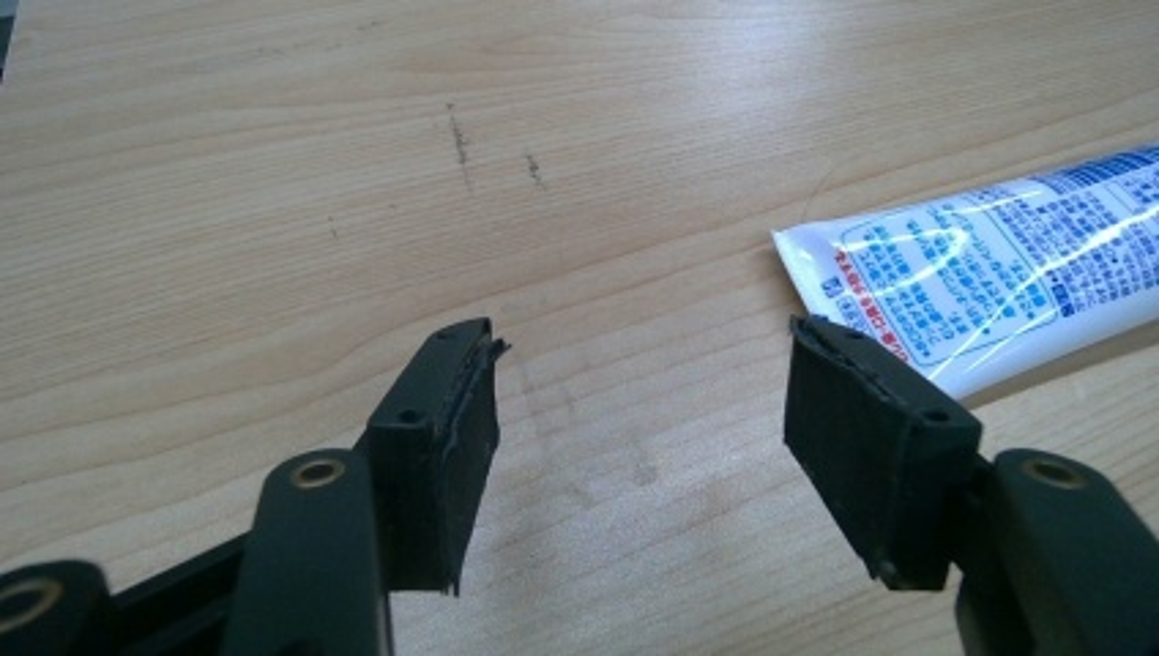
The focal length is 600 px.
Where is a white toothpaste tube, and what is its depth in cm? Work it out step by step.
Position in the image: (990, 277)
Endpoints: (966, 193), (1008, 377)
Span in the image = sqrt((1008 - 966)^2 + (377 - 193)^2) = 189 px
Actual span: about 4.9 cm
Distance = focal length * actual span / span in the image = 600 * 4.9 / 189 = 15.6 cm
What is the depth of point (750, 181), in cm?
18.5
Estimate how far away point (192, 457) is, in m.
0.145
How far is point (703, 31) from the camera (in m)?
0.222
